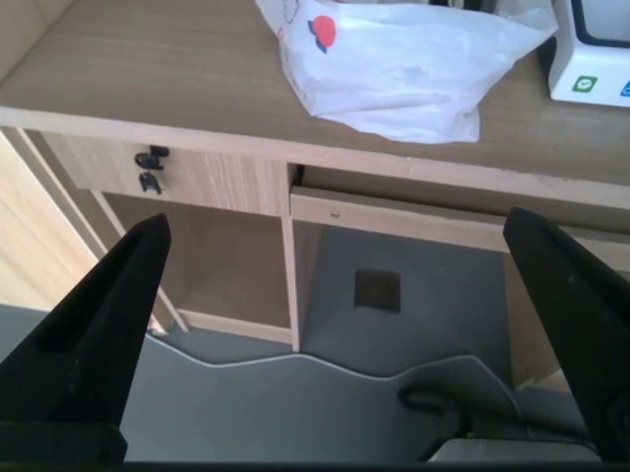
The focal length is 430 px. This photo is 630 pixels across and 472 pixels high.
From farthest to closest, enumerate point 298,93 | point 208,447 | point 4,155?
point 208,447, point 4,155, point 298,93

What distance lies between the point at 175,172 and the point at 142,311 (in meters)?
0.402

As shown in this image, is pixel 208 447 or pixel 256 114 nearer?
pixel 256 114

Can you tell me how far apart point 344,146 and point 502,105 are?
17.0cm

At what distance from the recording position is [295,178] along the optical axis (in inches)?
19.25

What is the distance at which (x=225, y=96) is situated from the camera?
1.430 ft

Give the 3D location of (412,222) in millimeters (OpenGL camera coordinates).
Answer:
(109, 15, -496)

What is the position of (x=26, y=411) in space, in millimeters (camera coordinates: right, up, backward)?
(-48, -29, -69)

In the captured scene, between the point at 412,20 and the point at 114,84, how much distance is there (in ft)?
0.994

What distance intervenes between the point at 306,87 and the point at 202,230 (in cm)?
64.8

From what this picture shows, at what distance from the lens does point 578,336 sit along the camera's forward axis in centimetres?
9.8

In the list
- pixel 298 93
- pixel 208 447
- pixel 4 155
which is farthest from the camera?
pixel 208 447

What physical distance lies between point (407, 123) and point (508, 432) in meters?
0.809

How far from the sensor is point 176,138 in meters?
0.419

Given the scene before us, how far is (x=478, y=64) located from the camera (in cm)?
36.8

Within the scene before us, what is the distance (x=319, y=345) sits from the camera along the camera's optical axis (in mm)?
1002

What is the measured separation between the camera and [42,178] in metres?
0.533

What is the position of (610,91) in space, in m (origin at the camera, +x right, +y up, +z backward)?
(0.281, 0.138, -0.428)

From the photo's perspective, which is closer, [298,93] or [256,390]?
[298,93]

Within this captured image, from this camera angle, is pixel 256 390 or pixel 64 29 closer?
pixel 64 29

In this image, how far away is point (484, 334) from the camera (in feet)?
3.405

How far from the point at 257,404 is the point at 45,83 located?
738mm

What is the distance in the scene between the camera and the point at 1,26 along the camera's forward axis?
43.8 centimetres
